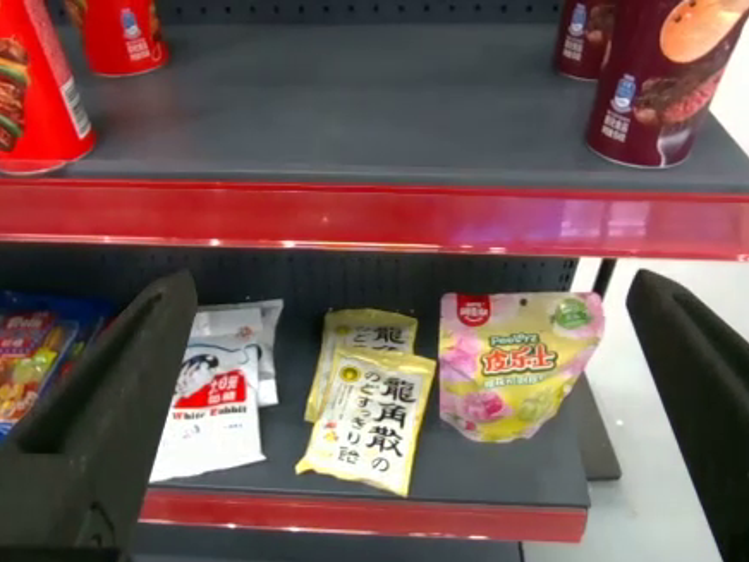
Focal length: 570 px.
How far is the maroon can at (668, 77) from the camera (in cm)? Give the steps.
Real span: about 6.0 cm
Endpoints: (607, 63), (716, 89)
Apparent span = sqrt((716 - 607)^2 + (89 - 63)^2) = 112 px
Distance from the camera = focal length * real span / apparent span = 570 * 6.0 / 112 = 30.5 cm
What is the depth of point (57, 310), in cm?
82.0
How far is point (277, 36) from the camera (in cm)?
54.1
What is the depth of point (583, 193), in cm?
33.1
